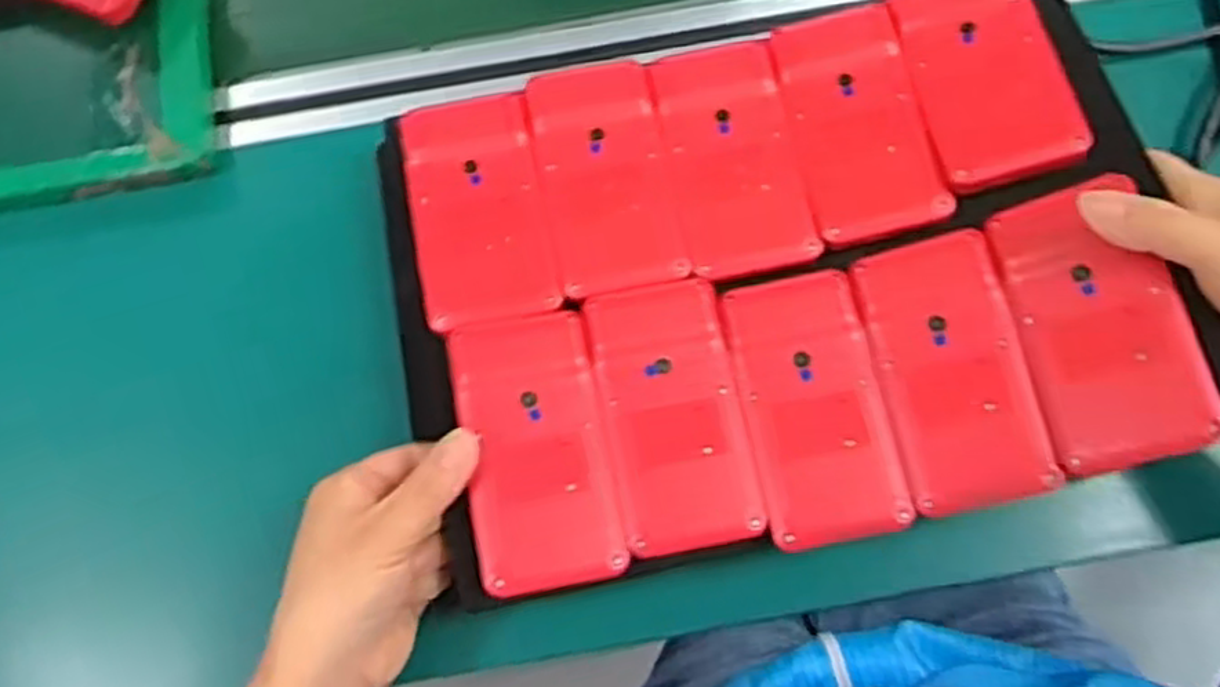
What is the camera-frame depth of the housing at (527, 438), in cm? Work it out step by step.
Edges: (511, 321), (558, 589)
Real size parallel to the image plane ≈ 12.0 cm
Size in pixels = √((558 − 511)² + (589 − 321)²) = 272 px
Focal length ≈ 970 px
Distance from the camera = focal length × real size ÷ size in pixels = 970 × 12.0 ÷ 272 = 42.8 cm
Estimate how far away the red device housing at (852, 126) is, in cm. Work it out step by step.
Edges: (822, 16), (893, 233)
Real size parallel to the image plane ≈ 10.9 cm
Size in pixels = √((893 − 822)² + (233 − 16)²) = 228 px
Distance from the camera = focal length × real size ÷ size in pixels = 970 × 10.9 ÷ 228 = 46.4 cm
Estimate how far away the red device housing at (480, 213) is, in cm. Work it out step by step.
Edges: (452, 102), (497, 319)
Real size parallel to the image plane ≈ 10.5 cm
Size in pixels = √((497 − 452)² + (319 − 102)²) = 222 px
Distance from the camera = focal length × real size ÷ size in pixels = 970 × 10.5 ÷ 222 = 45.9 cm
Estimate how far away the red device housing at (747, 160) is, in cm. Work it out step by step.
Edges: (703, 49), (760, 272)
Real size parallel to the image plane ≈ 11.0 cm
Size in pixels = √((760 − 703)² + (272 − 49)²) = 230 px
Distance from the camera = focal length × real size ÷ size in pixels = 970 × 11.0 ÷ 230 = 46.4 cm
